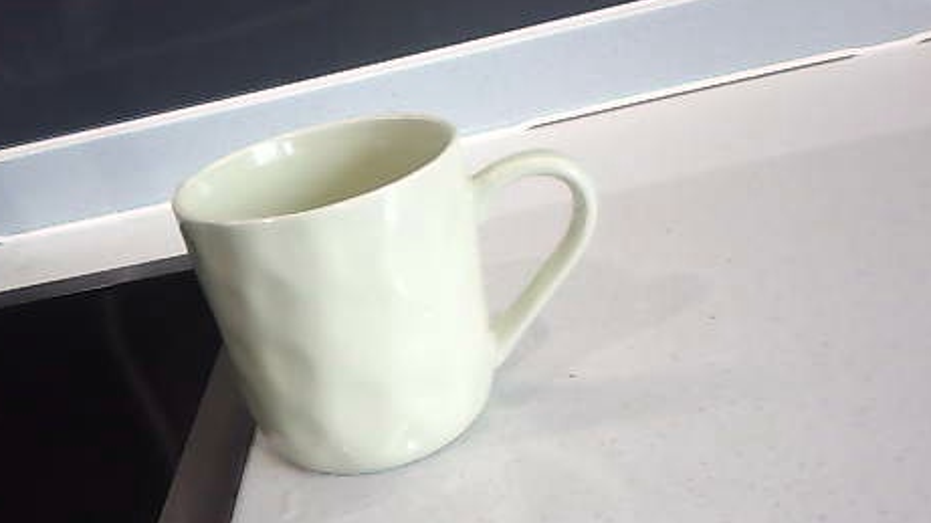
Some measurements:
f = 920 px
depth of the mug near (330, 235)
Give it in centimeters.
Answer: It's 24.9 centimeters away.
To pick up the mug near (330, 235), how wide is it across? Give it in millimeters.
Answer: Looks like 122 millimeters.
